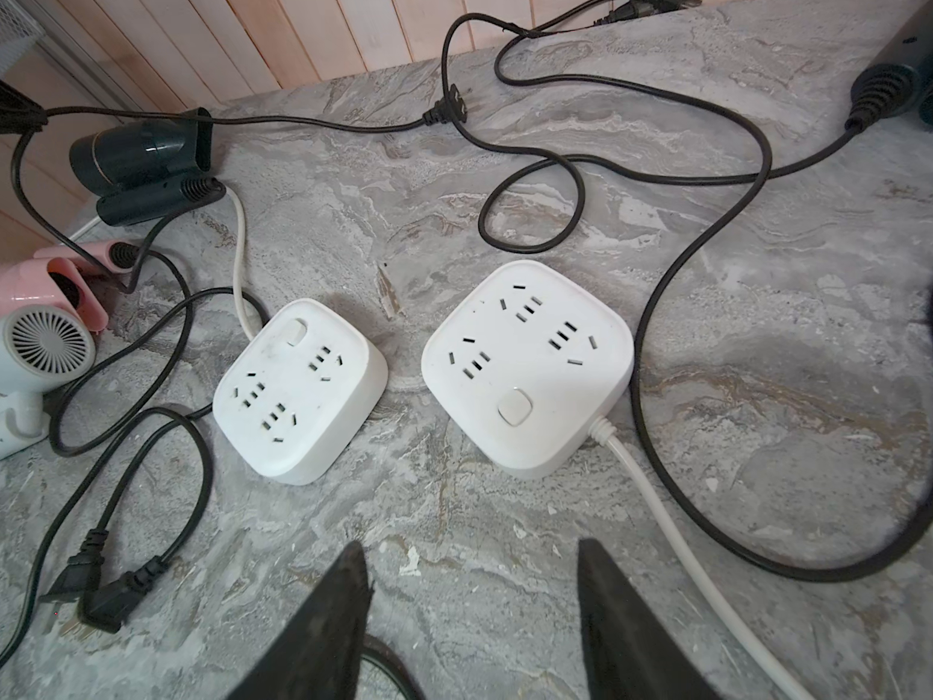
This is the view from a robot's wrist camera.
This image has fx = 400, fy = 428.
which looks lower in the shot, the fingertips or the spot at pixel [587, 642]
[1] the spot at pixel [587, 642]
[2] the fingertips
[1]

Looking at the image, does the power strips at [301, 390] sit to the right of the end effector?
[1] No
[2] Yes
[1]

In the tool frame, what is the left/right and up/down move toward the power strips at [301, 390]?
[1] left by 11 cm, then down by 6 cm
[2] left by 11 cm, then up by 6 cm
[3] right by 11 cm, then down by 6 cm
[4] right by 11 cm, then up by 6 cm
[1]

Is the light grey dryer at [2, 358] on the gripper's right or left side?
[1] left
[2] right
[1]

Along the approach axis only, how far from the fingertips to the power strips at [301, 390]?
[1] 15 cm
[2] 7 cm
[1]

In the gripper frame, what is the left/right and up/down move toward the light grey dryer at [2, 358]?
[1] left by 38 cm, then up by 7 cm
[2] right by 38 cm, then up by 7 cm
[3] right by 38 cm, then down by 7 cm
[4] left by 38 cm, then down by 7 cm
[4]

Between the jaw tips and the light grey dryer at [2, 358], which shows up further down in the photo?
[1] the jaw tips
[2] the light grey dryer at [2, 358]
[1]

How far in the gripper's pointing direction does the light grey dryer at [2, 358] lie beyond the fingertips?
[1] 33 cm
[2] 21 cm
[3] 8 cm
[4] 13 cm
[2]

